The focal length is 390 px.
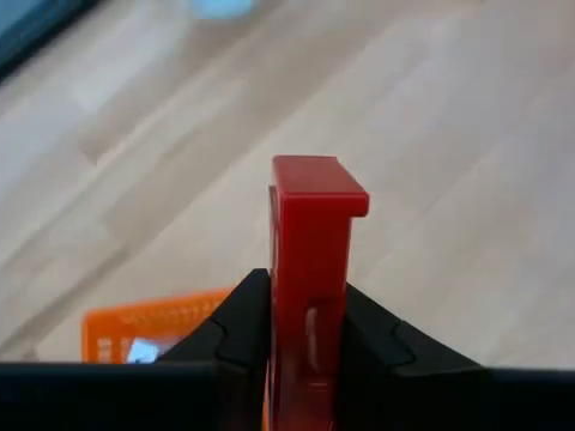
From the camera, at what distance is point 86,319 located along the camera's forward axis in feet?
0.752

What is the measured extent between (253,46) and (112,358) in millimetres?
284

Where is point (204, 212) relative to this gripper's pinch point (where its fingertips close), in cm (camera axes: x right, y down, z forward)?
(-6.8, -2.3, 19.7)

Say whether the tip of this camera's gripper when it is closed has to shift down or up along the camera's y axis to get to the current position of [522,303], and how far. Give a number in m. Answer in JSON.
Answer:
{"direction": "down", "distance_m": 0.041}

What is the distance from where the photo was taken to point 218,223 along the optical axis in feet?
0.998

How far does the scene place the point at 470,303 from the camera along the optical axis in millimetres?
283

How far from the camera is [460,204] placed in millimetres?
304

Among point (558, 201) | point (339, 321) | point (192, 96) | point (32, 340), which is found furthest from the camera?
point (192, 96)

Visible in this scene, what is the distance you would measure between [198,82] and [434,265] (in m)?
0.249

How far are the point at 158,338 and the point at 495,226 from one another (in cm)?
25.0

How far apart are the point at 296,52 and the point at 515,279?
253 mm

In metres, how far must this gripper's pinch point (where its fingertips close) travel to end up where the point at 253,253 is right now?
0.189

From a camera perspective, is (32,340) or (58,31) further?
(58,31)

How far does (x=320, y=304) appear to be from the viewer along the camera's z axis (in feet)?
0.250

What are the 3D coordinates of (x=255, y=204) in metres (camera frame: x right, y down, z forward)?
(-0.026, -0.009, 0.308)

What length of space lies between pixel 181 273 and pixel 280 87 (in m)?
0.179

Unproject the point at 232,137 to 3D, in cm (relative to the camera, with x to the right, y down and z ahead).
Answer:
(-4.7, -6.6, 32.6)

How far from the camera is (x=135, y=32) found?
362 mm

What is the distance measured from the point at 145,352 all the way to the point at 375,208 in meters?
0.192

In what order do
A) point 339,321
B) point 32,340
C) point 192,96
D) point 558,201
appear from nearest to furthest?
1. point 339,321
2. point 32,340
3. point 558,201
4. point 192,96

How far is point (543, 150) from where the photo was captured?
1.034ft

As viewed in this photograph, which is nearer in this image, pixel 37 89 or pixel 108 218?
pixel 108 218

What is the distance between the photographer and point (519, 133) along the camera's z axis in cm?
32.0

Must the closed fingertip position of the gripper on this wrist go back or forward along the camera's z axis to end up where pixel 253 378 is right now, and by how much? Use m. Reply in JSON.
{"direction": "back", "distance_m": 0.051}

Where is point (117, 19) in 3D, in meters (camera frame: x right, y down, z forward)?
(-0.167, -0.193, 0.368)

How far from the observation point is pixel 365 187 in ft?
1.017

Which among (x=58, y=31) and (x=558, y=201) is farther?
(x=58, y=31)
